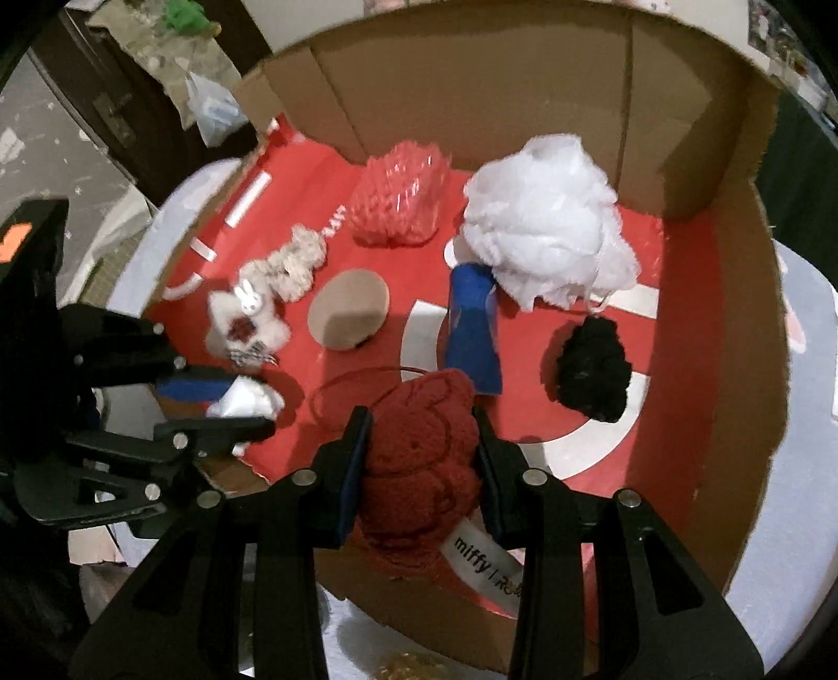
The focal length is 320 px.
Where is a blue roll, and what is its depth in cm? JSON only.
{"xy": [471, 325], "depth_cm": 15.5}
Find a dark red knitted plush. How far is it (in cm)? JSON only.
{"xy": [419, 461], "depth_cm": 8.6}
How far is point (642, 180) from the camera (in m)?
0.15
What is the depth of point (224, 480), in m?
0.14
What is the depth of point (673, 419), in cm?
11.3
